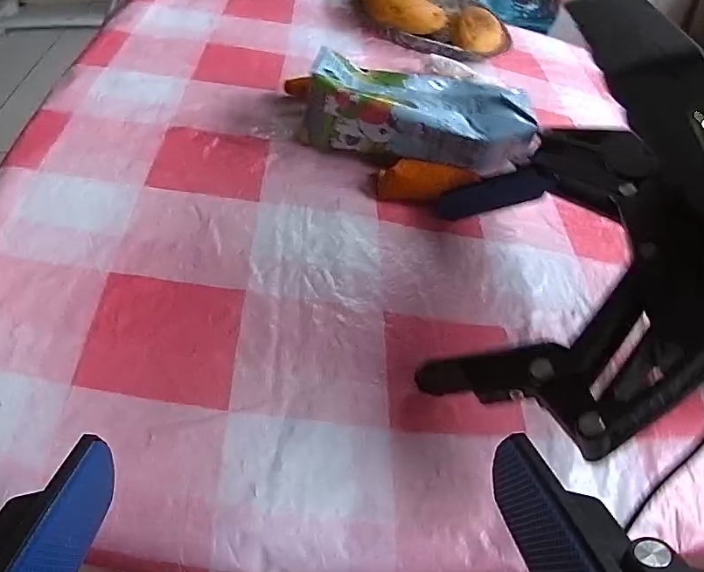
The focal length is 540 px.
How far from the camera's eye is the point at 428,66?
0.369 m

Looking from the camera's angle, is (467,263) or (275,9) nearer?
(467,263)

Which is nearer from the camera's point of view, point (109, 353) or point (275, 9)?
point (109, 353)

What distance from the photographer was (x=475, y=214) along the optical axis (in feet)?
0.875

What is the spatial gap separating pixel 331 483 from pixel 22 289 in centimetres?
14.1

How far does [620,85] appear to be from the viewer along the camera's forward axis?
0.120 metres

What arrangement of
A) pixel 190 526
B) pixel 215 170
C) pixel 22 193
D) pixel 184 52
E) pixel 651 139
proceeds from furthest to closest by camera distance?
1. pixel 184 52
2. pixel 215 170
3. pixel 22 193
4. pixel 190 526
5. pixel 651 139

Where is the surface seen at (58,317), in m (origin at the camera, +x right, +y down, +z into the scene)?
(-0.111, 0.012, 0.183)

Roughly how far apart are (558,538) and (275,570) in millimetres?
97

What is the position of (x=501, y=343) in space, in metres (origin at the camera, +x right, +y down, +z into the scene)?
(0.065, 0.024, 0.227)

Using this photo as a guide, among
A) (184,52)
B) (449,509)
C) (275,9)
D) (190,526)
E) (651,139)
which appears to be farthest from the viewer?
(275,9)

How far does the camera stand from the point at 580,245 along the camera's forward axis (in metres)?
0.287

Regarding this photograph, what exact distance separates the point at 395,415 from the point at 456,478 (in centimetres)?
3.3

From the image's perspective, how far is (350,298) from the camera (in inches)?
8.84

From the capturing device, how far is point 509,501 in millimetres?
107

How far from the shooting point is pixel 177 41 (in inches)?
13.44

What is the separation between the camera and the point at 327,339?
20.8 cm

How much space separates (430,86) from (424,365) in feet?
0.573

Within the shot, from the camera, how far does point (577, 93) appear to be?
43.3 centimetres

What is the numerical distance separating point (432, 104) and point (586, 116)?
20.4 cm

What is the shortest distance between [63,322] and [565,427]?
0.181m

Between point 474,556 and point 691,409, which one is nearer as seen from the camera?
point 474,556

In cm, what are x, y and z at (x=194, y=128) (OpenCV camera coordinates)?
(-8.5, -8.7, 27.9)
